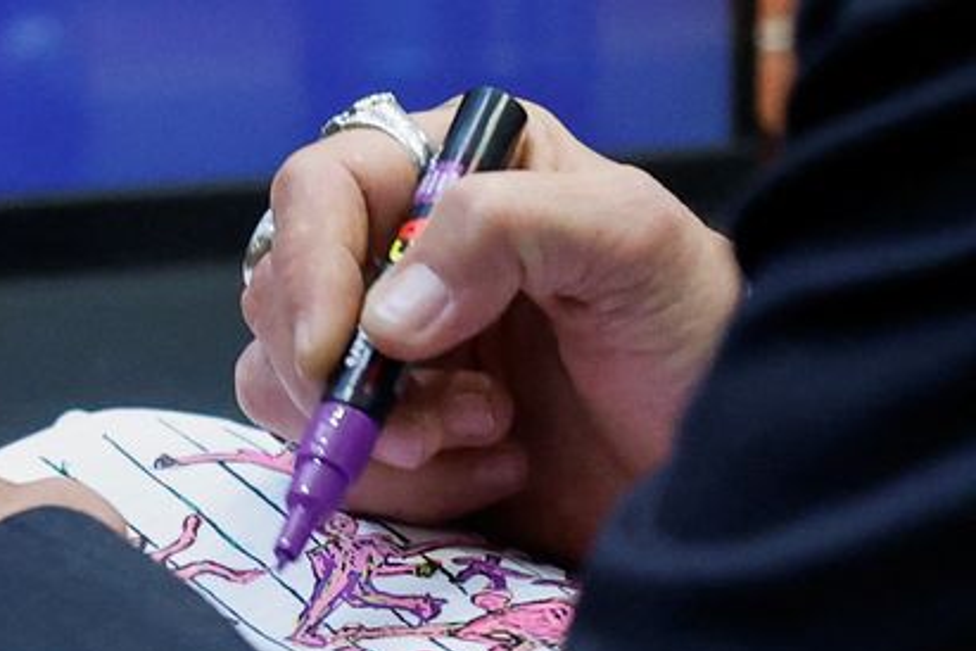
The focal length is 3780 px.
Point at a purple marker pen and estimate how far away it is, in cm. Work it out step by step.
Location: (364, 362)
Edge pixels: (283, 566), (497, 91)
Span in pixels = sqrt((497 - 283)**2 + (566 - 91)**2) = 521 px
Physical span ~ 12.9 cm
Distance from the camera = focal length * physical span / span in pixels = 3780 * 12.9 / 521 = 93.6 cm
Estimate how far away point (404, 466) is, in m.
0.989
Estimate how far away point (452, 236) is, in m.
0.912
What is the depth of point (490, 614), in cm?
93.5
